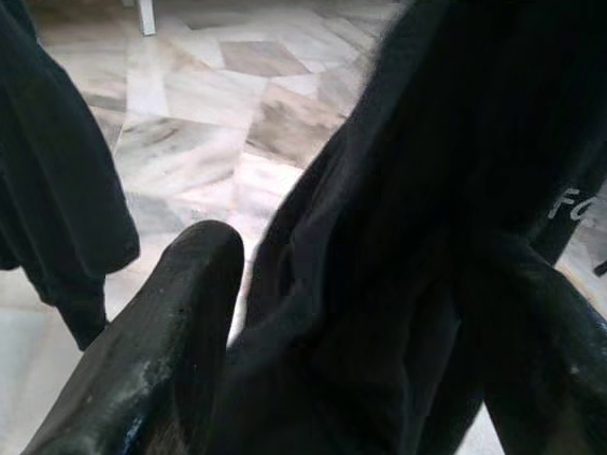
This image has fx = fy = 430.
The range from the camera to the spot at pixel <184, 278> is 7 cm.
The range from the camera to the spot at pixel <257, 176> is 111 cm.
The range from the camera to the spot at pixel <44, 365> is 75 cm.
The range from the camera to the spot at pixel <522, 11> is 8 cm.
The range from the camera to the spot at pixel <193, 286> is 7 cm.
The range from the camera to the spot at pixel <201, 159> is 112 cm.
